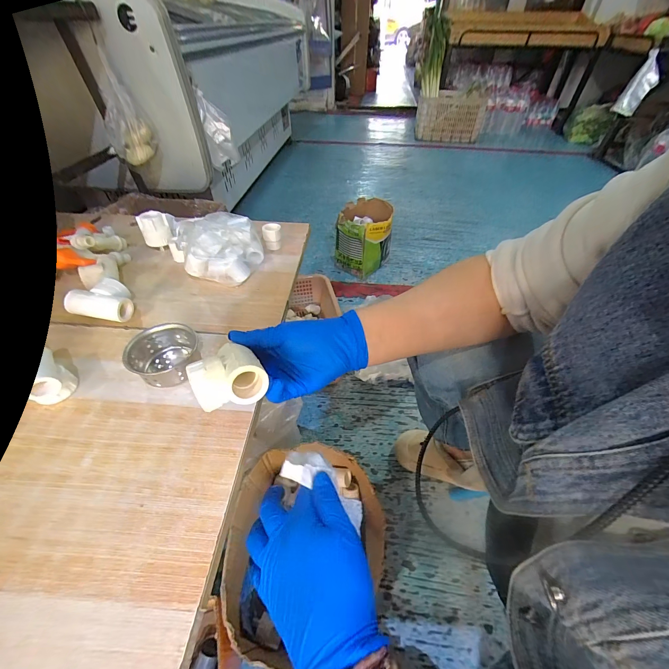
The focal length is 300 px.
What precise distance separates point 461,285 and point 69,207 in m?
1.86

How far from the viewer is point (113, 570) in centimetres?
22.9

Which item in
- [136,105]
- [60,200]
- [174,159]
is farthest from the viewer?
[60,200]

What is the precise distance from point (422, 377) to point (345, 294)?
0.80 m

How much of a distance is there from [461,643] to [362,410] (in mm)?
482

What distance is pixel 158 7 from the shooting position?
786 millimetres

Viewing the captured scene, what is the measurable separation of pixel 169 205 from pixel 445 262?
112.0 centimetres

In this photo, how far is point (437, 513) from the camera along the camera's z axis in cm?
67.1

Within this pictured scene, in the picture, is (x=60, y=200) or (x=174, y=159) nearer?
(x=174, y=159)

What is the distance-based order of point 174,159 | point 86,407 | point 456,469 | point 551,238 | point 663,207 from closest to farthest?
point 663,207
point 551,238
point 86,407
point 456,469
point 174,159

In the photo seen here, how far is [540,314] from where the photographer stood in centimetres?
28.2

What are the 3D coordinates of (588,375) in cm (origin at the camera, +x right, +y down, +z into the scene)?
(15.5, 2.5, 18.4)

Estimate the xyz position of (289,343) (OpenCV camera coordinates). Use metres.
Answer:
(-0.043, 0.008, 0.291)

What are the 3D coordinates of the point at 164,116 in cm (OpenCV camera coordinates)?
(-53.0, -67.7, 94.0)

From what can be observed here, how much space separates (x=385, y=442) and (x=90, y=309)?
66.9cm

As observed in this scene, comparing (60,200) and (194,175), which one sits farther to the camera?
(60,200)

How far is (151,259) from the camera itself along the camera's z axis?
0.55 metres

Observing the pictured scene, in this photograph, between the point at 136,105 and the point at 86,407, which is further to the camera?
the point at 136,105

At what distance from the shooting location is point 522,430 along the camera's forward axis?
0.23m

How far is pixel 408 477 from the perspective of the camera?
0.72m

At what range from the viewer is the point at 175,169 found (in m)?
1.10

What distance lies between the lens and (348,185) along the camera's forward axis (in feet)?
6.71

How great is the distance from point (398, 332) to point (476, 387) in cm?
14.1
